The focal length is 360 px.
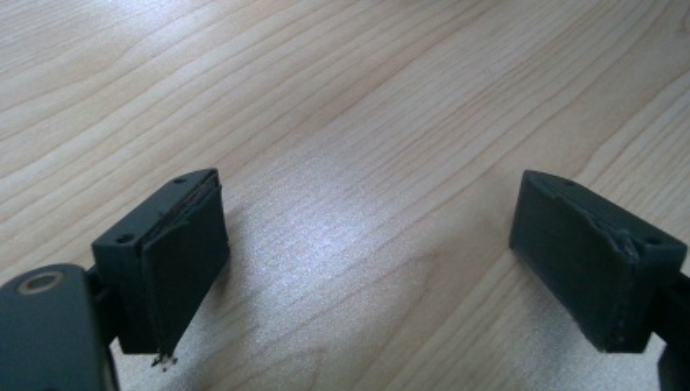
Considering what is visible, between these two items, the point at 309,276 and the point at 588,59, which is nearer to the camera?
the point at 309,276

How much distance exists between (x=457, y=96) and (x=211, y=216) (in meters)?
0.09

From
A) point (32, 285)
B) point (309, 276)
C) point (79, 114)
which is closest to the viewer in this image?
point (32, 285)

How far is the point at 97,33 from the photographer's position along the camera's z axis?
0.13 metres

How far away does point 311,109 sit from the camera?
122 millimetres

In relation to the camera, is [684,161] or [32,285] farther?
[684,161]

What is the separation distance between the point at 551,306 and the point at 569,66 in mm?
91

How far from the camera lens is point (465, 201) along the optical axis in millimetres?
109

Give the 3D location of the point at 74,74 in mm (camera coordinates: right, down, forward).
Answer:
(-96, -43, 126)

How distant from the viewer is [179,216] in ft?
0.24

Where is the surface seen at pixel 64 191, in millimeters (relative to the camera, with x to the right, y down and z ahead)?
(-85, -1, 107)

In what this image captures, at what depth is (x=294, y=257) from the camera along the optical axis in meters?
0.10

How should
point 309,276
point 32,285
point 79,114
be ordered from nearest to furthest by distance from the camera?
point 32,285 → point 309,276 → point 79,114

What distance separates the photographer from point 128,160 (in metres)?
0.11

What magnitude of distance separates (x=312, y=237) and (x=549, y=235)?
0.06 m

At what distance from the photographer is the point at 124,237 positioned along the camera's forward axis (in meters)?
0.06

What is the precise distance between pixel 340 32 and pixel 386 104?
0.04 m

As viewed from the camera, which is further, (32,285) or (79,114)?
(79,114)

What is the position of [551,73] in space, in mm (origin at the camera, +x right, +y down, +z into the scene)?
(76, -45, 131)

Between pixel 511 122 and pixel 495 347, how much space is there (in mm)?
73

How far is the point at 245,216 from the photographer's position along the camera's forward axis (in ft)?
0.35

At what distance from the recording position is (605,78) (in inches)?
5.13

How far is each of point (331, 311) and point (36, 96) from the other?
0.405ft
